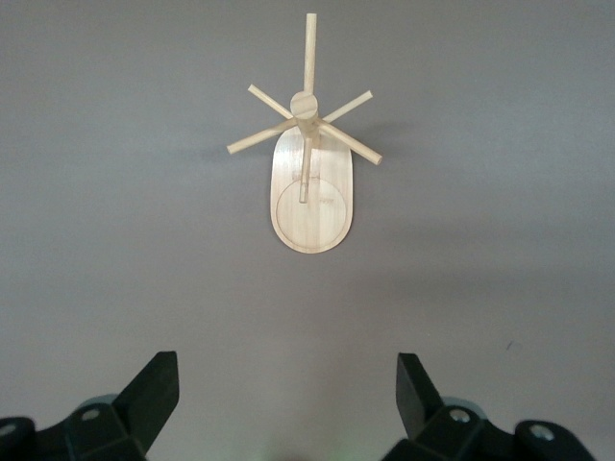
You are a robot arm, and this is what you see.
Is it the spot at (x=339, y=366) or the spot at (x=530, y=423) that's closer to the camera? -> The spot at (x=530, y=423).
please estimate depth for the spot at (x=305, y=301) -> ~66.0 cm.
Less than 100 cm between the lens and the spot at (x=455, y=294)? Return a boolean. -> True
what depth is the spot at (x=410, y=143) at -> ~61.7 cm.
